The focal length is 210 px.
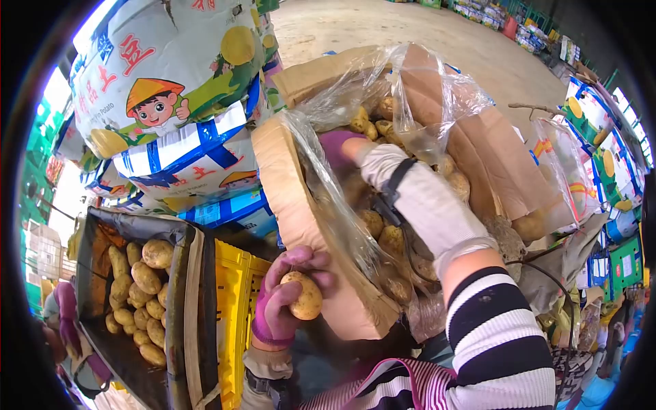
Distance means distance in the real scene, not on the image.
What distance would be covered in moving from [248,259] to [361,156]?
1.075 feet

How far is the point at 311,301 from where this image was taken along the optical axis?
0.252 metres

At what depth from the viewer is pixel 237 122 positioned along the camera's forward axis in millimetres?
319

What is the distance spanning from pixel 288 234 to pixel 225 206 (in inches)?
15.69

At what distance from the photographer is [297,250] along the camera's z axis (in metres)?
0.263

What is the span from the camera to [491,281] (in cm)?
15.8

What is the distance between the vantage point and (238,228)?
2.105ft

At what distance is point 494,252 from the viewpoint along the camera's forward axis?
19.8cm

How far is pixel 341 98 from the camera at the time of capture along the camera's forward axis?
38.2cm

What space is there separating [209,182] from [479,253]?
0.533m

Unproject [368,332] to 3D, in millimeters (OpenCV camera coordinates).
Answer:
(46, 164, 276)

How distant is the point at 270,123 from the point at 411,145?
325mm

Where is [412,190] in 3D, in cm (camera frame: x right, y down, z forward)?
(10.3, -4.2, 27.3)

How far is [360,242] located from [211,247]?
0.840 feet

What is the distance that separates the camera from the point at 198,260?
0.262m

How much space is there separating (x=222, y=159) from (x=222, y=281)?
0.244 meters

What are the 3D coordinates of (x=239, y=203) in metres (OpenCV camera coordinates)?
(-0.296, -0.053, 0.587)

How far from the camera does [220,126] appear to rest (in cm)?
31.5
